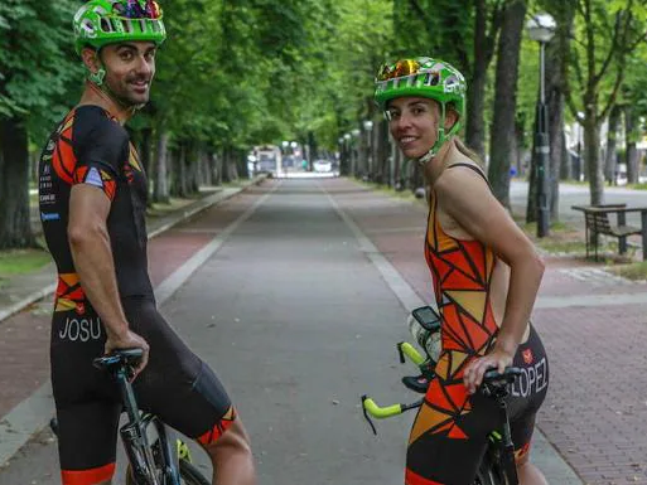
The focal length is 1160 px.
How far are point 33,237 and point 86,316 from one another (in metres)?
18.2

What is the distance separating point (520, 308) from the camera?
2.94 m

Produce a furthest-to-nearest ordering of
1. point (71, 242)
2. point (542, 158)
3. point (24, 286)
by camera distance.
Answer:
point (542, 158)
point (24, 286)
point (71, 242)

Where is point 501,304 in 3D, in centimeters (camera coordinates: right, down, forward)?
(47, 16, 302)

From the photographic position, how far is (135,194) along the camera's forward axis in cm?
319

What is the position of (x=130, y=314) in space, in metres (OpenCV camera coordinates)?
(-0.53, 0.20, 3.16)

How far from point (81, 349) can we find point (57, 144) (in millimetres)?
566

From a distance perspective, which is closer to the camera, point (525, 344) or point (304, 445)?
point (525, 344)

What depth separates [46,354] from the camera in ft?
30.8

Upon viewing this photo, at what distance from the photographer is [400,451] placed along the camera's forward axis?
20.2ft

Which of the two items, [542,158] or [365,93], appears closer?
[542,158]

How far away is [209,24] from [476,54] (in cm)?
776

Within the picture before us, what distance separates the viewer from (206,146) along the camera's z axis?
2193 inches

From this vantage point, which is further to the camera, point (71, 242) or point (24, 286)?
point (24, 286)

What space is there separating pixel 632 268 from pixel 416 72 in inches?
488

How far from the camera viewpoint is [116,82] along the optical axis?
321 centimetres

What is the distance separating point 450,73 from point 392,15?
25563 mm

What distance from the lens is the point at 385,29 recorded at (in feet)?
148

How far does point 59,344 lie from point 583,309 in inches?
368

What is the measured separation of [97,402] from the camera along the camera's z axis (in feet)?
10.6

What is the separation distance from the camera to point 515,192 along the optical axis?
179 feet

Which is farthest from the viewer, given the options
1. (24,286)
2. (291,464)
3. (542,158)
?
(542,158)

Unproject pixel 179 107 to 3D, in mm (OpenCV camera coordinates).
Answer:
(-3805, -3571, 30626)
